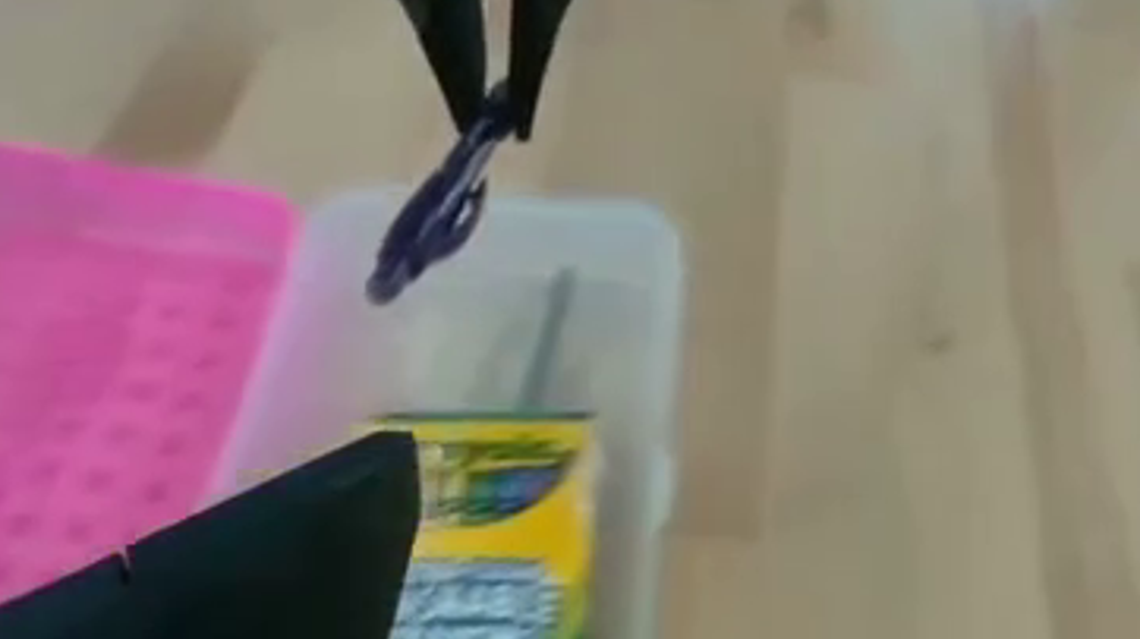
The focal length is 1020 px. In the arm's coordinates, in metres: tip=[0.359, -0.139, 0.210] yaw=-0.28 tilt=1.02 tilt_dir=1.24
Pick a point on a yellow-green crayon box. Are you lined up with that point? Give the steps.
Yellow-green crayon box: pixel (470, 637)
Spot straight below the gripper: below the image
Error right in the image ≈ -0.057 m
Error up in the image ≈ 0.048 m
Image right, in the arm's axes = (cos(yaw), sin(yaw)) = (cos(-0.28), sin(-0.28)) = (0.961, -0.276)
Image up, in the arm's axes = (-sin(yaw), cos(yaw)) = (0.276, 0.961)
Move = error right × image right + error up × image up = -0.057 × (0.961, -0.276) + 0.048 × (0.276, 0.961) = (-0.042, 0.062) m
Goal = tip + move = (0.359, -0.139) + (-0.042, 0.062) = (0.317, -0.077) m
Distance to move = √((-0.042)² + 0.062²) = 0.075 m
Lined up (within 0.02 m)? 0.075 ≥ 0.02, so no
